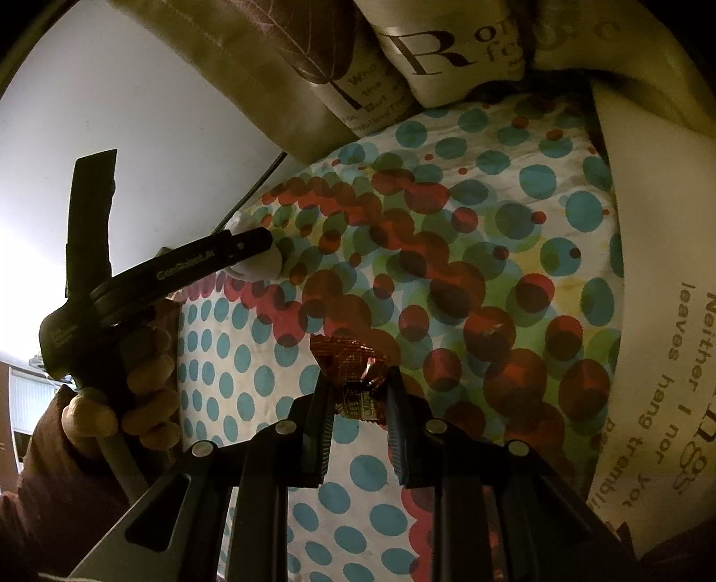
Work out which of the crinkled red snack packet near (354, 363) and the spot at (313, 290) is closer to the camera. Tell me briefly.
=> The crinkled red snack packet near (354, 363) sits closer.
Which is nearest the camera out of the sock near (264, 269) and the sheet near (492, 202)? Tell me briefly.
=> The nearer one is the sheet.
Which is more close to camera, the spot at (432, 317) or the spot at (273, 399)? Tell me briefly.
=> The spot at (432, 317) is closer.
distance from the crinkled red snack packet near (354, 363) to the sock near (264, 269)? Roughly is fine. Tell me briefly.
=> Roughly 5 inches in a straight line.
